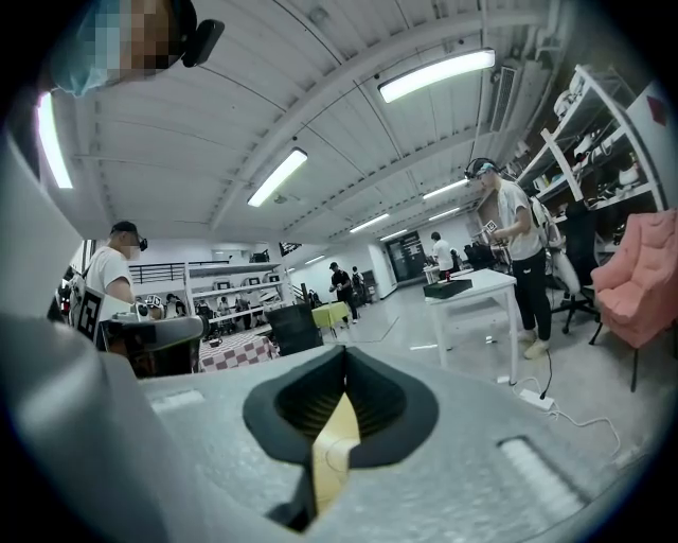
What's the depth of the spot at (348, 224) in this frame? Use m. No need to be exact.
The spot at (348, 224) sits about 5.4 m away.
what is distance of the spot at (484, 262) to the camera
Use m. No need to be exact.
The spot at (484, 262) sits about 4.2 m away.
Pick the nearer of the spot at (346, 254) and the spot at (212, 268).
The spot at (212, 268), it seems.
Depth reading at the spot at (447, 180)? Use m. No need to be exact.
That's 3.8 m.
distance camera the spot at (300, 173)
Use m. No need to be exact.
Somewhere near 2.5 m.
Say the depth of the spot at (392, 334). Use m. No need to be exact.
It's about 2.7 m away.
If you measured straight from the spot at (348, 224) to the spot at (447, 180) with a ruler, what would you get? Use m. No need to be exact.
Somewhere around 3.4 m.
